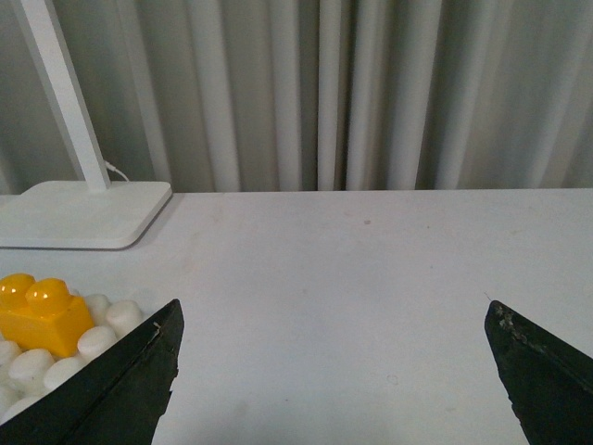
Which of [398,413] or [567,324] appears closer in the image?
[398,413]

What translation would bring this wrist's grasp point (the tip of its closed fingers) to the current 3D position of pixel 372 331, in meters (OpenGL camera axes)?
(0.059, -0.071, -0.228)

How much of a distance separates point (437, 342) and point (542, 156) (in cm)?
42.4

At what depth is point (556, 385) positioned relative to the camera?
7.6 cm

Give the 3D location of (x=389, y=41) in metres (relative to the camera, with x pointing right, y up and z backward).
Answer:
(0.127, 0.254, -0.500)

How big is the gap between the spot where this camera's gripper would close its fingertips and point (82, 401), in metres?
0.059

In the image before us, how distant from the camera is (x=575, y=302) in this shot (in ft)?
1.166

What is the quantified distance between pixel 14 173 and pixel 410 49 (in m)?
0.659

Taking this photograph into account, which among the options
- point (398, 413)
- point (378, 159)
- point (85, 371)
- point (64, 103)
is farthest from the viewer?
point (378, 159)

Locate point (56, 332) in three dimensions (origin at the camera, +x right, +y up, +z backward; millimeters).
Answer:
(-174, -77, -266)

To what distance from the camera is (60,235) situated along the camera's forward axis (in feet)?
1.462

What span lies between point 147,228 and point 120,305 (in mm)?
188

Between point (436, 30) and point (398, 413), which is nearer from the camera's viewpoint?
point (398, 413)

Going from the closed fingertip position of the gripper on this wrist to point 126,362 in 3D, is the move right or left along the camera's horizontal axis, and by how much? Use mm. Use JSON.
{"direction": "left", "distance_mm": 42}

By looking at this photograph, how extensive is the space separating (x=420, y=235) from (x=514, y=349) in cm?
39.3

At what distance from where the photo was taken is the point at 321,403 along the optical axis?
0.879 ft

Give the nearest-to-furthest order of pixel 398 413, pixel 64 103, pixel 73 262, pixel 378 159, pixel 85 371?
pixel 85 371 → pixel 398 413 → pixel 73 262 → pixel 64 103 → pixel 378 159

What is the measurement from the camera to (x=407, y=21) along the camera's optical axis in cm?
47.9

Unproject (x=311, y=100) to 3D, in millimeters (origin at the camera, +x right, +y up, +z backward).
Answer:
(22, 188, -547)

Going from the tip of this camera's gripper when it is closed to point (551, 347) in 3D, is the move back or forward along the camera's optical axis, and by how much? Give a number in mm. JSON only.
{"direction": "back", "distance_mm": 22}

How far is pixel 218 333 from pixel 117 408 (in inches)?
10.60

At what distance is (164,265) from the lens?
41.7 centimetres

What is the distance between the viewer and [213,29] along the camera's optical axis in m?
0.487

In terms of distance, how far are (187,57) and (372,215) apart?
1.137ft

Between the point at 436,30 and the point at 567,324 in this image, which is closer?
the point at 567,324

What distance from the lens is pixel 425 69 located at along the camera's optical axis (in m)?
0.496

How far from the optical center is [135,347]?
0.078m
